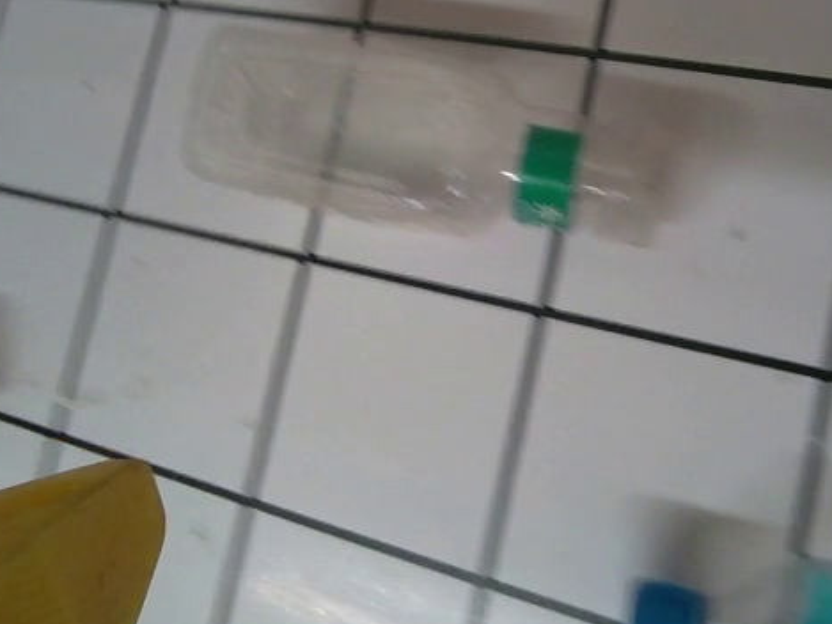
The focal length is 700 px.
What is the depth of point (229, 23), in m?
0.311
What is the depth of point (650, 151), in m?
0.258
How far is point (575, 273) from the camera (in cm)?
25.9
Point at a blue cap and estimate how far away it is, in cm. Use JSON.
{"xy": [671, 621], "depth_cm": 20.1}
